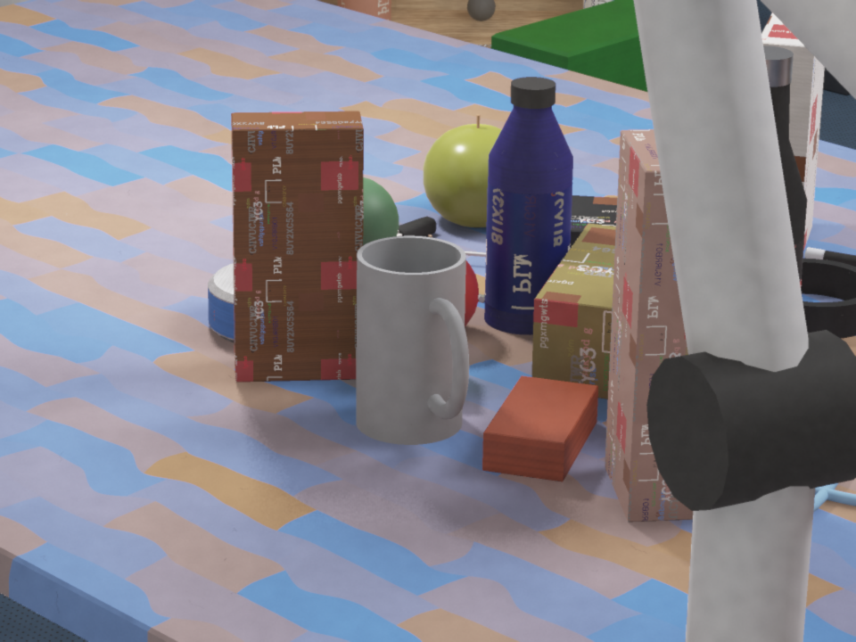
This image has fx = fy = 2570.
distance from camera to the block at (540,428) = 1.54 meters
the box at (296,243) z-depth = 1.62 meters
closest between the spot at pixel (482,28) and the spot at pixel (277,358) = the spot at pixel (277,358)
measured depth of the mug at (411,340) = 1.55 meters
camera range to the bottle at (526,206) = 1.70 meters
